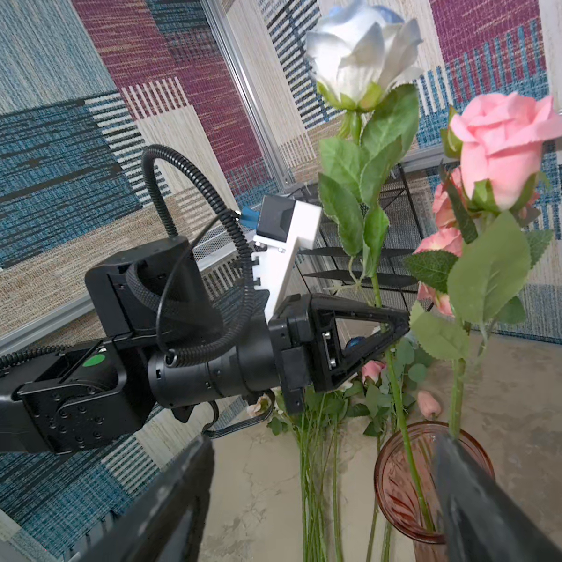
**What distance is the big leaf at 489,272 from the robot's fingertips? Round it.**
Around 0.17 m to the big leaf at 489,272.

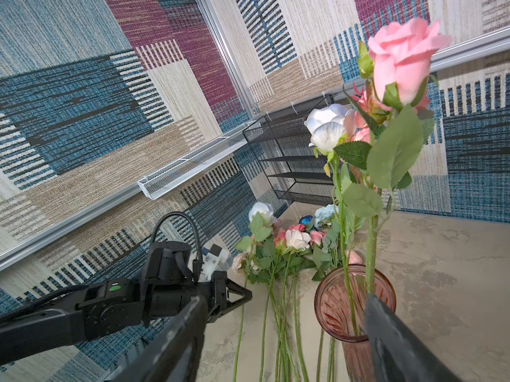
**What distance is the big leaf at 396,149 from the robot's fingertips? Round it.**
Around 0.17 m to the big leaf at 396,149.

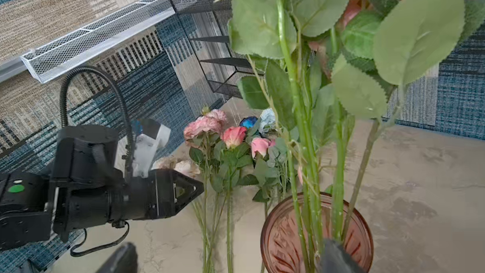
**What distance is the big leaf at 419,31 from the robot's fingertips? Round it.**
Around 0.17 m to the big leaf at 419,31.

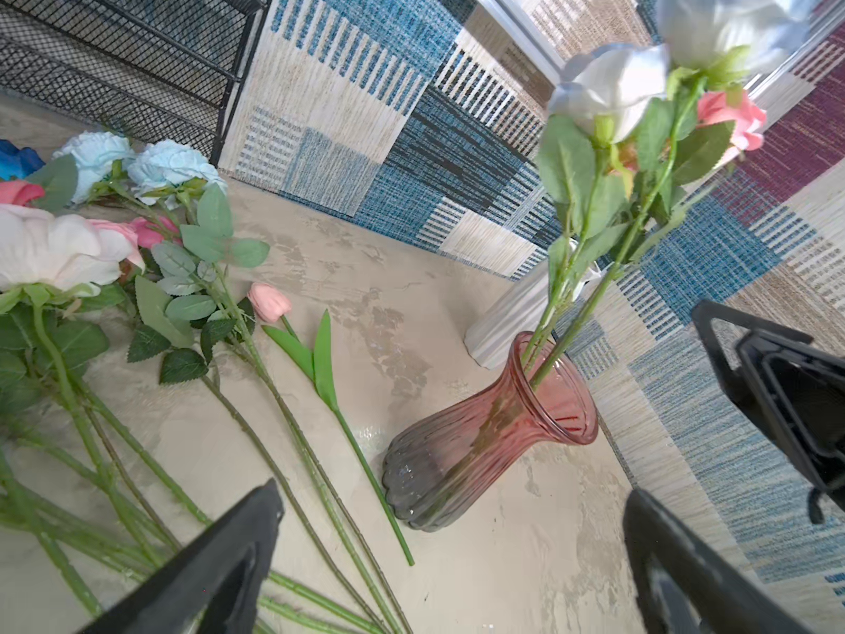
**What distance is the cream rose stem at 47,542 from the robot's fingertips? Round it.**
Around 0.28 m to the cream rose stem at 47,542.

